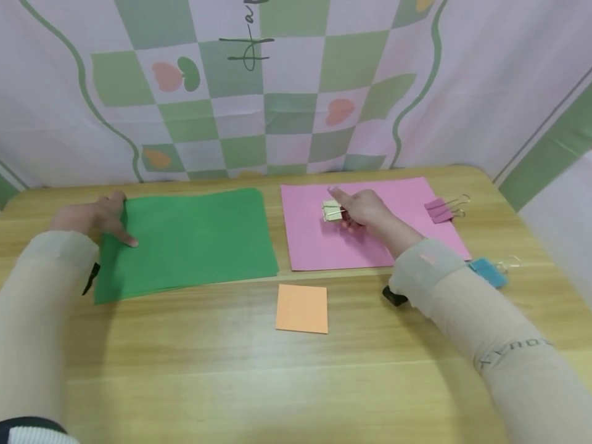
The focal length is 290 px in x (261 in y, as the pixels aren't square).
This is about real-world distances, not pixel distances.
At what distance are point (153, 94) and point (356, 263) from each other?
0.439 meters

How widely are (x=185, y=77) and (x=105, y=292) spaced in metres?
0.389

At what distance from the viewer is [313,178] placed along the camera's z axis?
637mm

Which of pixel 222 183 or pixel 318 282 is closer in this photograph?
pixel 318 282

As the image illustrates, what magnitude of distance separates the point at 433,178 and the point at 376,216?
0.285 meters

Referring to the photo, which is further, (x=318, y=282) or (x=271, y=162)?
(x=271, y=162)

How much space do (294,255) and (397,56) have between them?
0.366 meters

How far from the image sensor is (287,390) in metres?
0.380

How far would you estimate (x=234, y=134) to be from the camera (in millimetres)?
526

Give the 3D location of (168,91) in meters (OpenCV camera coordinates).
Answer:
(-0.192, -0.219, 0.426)

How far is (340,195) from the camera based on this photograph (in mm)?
503

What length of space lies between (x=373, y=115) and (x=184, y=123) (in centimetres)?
32.9

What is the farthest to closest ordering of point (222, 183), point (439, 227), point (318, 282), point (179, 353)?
1. point (222, 183)
2. point (439, 227)
3. point (318, 282)
4. point (179, 353)

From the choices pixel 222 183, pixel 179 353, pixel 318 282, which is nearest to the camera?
pixel 179 353

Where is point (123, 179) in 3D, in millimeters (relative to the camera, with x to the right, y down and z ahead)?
(-366, -100, 589)

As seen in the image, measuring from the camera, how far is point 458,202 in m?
0.561

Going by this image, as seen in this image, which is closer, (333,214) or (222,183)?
(333,214)

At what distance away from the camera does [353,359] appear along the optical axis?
41.2cm

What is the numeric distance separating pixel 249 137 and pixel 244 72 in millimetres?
135

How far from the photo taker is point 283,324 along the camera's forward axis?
0.433 meters

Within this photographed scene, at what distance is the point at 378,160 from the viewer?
64.2 cm

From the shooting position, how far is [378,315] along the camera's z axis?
0.454 meters

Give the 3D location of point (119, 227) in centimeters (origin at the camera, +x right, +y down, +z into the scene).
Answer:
(-29.7, 1.1, 46.8)
